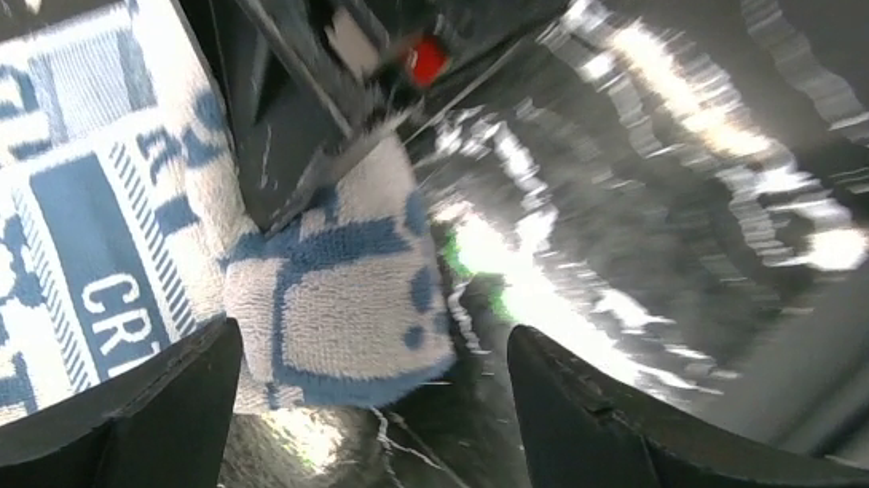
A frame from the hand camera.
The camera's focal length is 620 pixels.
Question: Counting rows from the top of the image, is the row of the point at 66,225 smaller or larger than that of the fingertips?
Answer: The row number is smaller for the point at 66,225.

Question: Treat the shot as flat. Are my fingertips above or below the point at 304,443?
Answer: The fingertips appear above the point at 304,443 in the shot.

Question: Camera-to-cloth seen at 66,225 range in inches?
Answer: That's 7.9 in.

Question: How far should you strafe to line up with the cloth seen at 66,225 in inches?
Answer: Roughly 4.0 in left.

